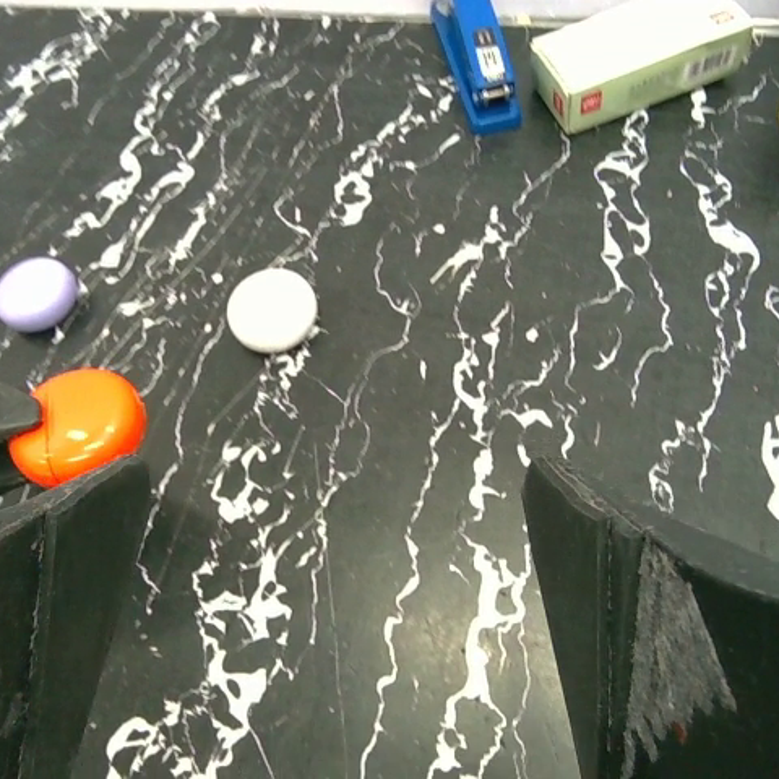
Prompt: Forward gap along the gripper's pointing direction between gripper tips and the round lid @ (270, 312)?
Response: 6.7 inches

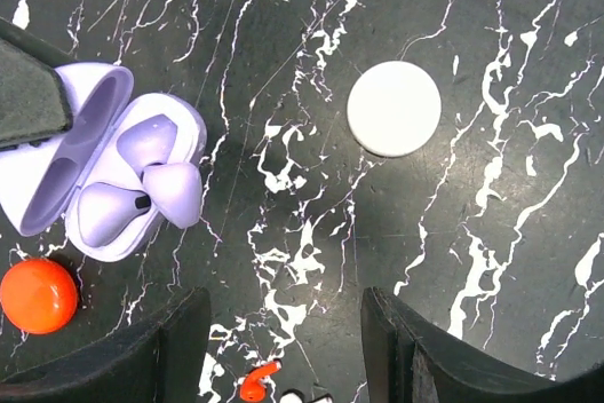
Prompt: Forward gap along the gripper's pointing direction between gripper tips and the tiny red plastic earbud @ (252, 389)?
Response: 1.1 inches

